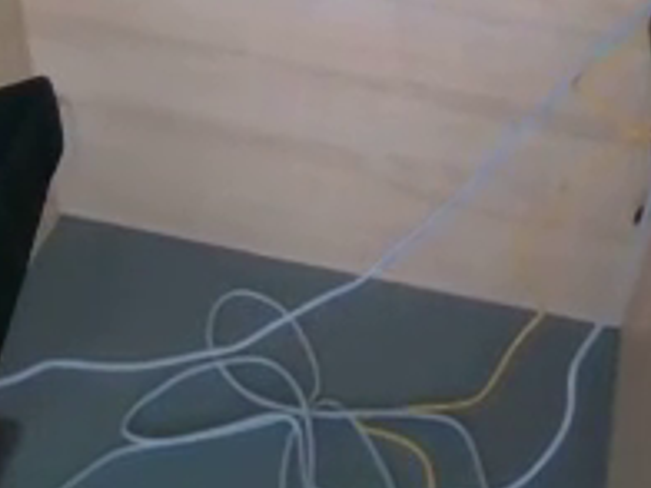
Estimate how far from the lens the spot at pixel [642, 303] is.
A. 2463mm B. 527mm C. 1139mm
C
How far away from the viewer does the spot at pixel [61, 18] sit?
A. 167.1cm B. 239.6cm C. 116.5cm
C
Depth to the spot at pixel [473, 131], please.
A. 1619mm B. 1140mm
B
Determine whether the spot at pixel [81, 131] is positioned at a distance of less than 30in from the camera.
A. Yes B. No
B
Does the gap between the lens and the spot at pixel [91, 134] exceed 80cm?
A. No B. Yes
B
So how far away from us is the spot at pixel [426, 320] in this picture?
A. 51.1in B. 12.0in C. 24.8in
A
